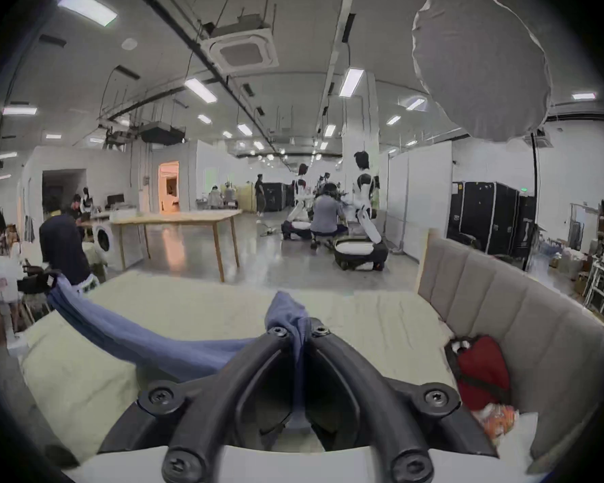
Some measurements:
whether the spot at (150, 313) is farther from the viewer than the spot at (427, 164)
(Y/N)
N
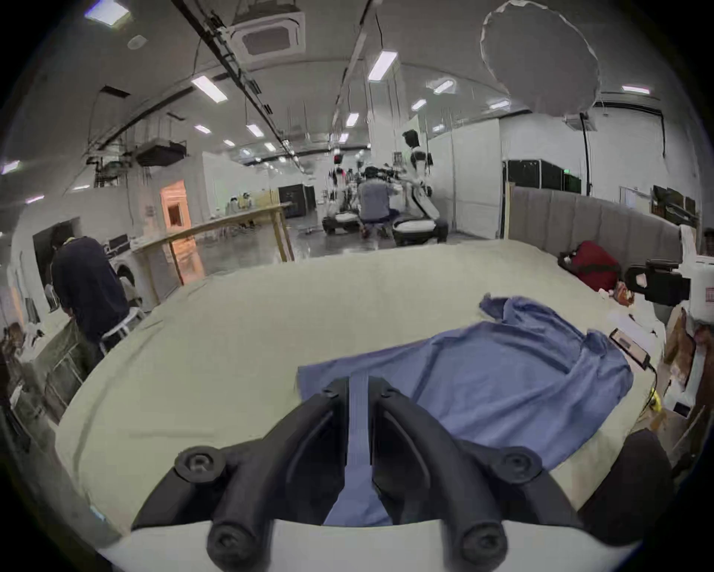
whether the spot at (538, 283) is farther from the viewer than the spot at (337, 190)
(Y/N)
N
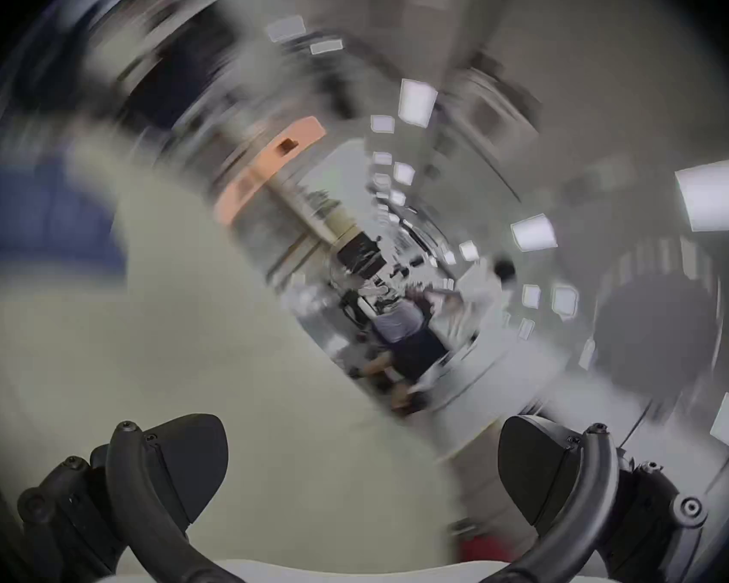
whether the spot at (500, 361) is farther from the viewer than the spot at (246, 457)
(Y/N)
Y
